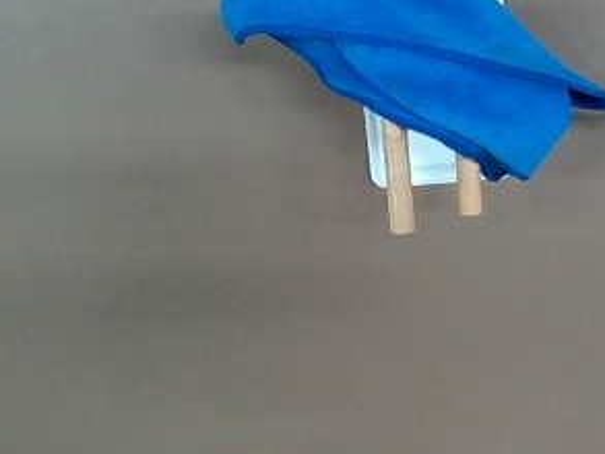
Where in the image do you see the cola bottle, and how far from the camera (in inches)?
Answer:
not in the image
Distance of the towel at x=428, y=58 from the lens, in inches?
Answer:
16.5
